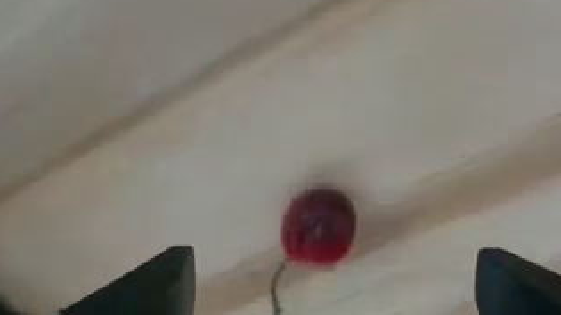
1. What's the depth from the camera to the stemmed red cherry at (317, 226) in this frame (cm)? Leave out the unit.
15
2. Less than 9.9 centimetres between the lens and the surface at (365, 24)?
No
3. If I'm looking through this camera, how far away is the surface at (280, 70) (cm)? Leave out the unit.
14
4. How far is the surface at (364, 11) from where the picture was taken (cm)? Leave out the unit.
13
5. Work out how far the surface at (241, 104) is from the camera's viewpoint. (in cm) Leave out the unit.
15
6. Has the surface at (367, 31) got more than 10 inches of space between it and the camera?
No
